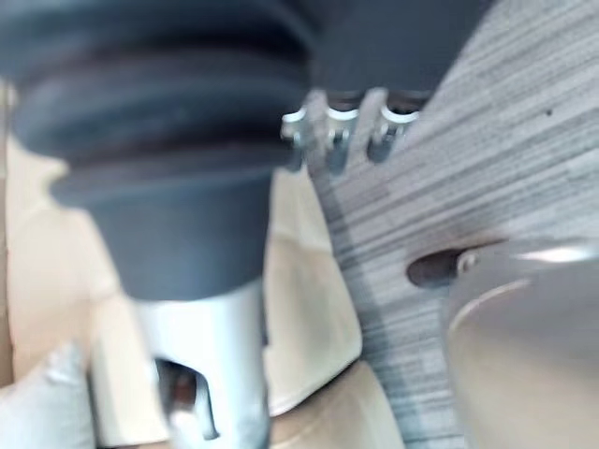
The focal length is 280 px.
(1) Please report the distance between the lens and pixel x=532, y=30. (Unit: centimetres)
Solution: 49.6
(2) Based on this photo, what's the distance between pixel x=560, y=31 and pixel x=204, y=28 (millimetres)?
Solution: 728
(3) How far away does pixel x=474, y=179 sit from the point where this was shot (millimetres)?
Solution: 517
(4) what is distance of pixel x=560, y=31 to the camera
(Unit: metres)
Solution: 0.475
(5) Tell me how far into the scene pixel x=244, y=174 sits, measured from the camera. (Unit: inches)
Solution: 2.3
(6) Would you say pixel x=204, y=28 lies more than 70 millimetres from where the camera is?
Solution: nope
